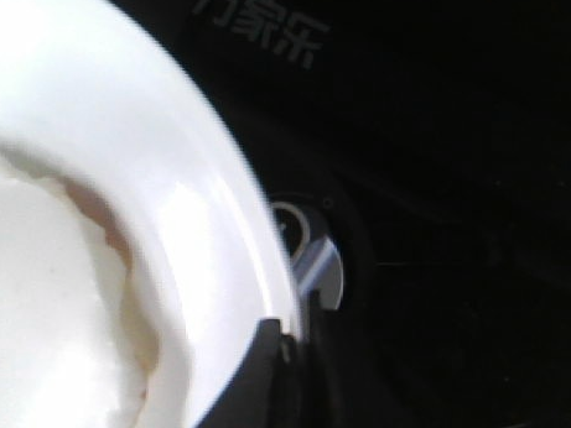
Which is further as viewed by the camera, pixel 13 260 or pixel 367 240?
pixel 367 240

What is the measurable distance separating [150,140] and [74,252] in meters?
0.030

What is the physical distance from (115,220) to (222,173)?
0.104ft

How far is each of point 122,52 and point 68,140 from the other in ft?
0.090

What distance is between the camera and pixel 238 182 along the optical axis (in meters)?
0.117

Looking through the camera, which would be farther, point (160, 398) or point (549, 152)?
point (549, 152)

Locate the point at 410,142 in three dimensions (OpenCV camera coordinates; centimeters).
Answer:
(3.7, -2.1, 18.0)

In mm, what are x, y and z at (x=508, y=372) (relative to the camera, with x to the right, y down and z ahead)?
(62, 44, 171)

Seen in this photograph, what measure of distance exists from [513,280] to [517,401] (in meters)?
0.033

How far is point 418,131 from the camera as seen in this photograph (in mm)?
180

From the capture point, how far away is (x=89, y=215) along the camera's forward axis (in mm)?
136

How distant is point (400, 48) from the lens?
18.1cm

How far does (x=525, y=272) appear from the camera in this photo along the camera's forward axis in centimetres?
17.2

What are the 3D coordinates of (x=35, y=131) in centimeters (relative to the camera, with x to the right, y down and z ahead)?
(-5.8, -1.9, 14.2)

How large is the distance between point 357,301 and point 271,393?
104 mm

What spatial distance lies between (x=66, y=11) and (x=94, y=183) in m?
0.037

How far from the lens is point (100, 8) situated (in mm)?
122

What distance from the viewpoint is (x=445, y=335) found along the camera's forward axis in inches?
6.92

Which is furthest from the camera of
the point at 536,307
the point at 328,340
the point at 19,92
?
the point at 536,307

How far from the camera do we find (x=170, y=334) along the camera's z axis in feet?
0.431

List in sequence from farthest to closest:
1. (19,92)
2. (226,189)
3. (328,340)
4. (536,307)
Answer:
(536,307) → (19,92) → (226,189) → (328,340)

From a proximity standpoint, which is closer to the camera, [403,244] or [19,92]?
[19,92]

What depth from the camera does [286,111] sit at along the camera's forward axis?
0.618 ft
